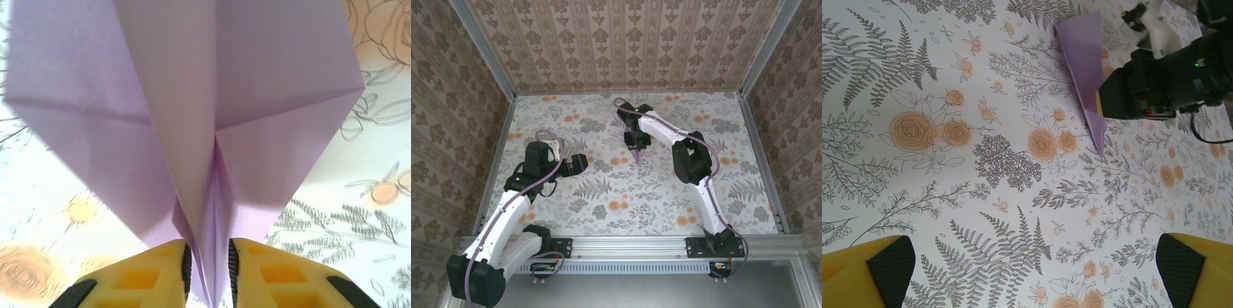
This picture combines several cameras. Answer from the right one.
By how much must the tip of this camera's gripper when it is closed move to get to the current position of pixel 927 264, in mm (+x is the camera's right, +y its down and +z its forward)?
(-90, 62, 123)

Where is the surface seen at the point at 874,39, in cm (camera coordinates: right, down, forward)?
(-15.1, -11.2, 24.0)

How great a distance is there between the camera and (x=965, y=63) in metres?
0.285

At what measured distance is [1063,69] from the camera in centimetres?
36.6

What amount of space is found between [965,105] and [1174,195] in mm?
380

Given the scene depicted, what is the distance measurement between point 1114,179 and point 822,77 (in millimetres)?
351

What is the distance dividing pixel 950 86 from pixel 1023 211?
6.19 inches

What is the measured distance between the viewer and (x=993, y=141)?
10.96 inches

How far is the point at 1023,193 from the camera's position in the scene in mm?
282

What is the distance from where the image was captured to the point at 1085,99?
0.357 meters

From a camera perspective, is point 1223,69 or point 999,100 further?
point 999,100

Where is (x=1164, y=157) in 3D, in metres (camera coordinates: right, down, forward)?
(0.242, 0.004, 0.446)

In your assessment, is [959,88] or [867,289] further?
[959,88]

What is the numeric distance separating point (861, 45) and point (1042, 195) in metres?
0.237

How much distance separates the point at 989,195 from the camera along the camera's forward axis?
0.261 metres

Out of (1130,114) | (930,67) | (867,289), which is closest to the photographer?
(867,289)

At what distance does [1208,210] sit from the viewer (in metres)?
0.478

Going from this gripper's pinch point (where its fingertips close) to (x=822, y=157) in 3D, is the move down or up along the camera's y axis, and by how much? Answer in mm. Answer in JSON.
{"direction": "up", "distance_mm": 32}

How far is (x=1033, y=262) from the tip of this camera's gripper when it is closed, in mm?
191

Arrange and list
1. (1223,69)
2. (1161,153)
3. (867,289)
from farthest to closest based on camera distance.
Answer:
(1161,153), (1223,69), (867,289)

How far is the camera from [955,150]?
0.832 feet

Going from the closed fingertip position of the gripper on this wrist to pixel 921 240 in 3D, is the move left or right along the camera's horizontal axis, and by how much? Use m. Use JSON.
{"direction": "left", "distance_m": 0.097}

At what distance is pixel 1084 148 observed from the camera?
348 millimetres

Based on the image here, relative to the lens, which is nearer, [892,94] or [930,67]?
[892,94]

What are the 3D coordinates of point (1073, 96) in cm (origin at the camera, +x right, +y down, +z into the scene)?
(6.3, -8.4, 36.3)

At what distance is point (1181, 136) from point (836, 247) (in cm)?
55.5

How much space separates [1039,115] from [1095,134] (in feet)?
0.308
